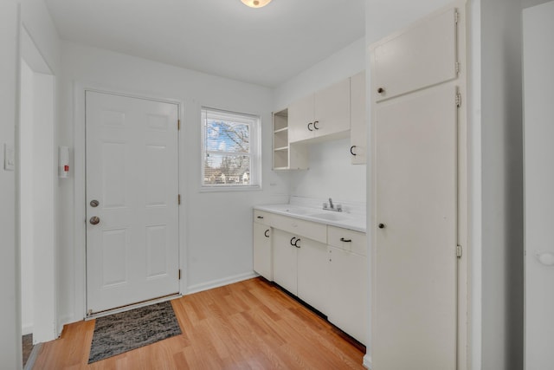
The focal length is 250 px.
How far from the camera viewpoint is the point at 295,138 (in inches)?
112

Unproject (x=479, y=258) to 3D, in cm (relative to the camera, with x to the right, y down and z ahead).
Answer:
(89, 32, 109)

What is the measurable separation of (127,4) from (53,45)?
0.74 m

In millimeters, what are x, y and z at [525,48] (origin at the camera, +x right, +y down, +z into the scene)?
(1051, -576, 1049)

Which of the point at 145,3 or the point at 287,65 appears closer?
the point at 145,3

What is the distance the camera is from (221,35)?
2133mm

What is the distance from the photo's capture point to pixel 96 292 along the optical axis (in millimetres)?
2312

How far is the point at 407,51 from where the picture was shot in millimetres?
1311

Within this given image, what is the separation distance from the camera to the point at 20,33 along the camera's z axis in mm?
1237

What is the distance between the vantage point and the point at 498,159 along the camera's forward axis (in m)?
1.15

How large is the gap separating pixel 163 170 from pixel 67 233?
970 mm

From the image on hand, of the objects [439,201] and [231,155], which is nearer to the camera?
[439,201]

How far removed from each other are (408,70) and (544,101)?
0.56 metres

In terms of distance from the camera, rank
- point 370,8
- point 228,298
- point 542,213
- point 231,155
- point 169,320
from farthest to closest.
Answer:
point 231,155
point 228,298
point 169,320
point 370,8
point 542,213

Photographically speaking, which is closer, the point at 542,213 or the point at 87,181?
the point at 542,213

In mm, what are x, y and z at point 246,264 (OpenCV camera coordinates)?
(-393, 1018, 3166)

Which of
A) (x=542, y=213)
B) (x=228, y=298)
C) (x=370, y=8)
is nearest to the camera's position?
(x=542, y=213)

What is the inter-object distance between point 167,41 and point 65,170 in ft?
4.67

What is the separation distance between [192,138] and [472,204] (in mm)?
2556

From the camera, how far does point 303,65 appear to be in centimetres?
274

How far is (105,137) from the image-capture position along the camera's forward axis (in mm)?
2348

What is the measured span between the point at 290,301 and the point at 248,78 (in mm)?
2596

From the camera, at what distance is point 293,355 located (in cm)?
177
